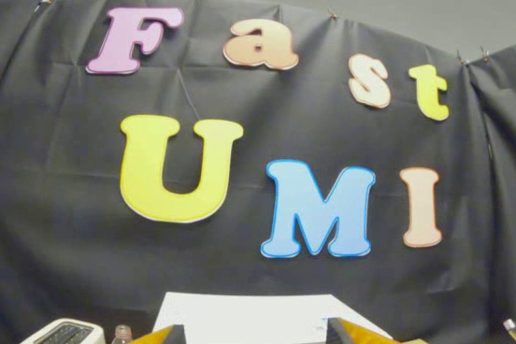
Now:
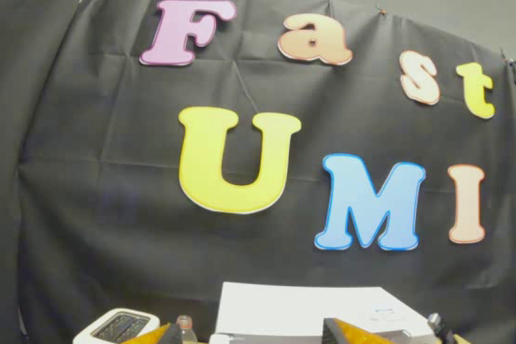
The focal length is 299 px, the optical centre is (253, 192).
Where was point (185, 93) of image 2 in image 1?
[129, 101]
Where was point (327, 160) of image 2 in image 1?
[271, 166]
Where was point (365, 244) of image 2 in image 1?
[314, 251]
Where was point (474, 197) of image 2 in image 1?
[428, 200]
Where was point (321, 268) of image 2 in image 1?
[268, 277]
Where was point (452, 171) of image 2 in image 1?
[405, 174]
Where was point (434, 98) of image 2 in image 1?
[384, 101]
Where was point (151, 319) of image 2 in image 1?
[95, 329]
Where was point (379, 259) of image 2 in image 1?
[330, 266]
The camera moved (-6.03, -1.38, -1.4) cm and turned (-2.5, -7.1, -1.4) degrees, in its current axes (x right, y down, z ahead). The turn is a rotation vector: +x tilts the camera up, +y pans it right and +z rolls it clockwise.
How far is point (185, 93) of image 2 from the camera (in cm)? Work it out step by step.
Match in image 1: (129, 101)
Lens distortion: too large to triangulate
Estimated depth: about 84.4 cm
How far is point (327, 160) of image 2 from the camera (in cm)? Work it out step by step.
Match in image 1: (271, 166)
Lens distortion: too large to triangulate
Estimated depth: about 87.7 cm
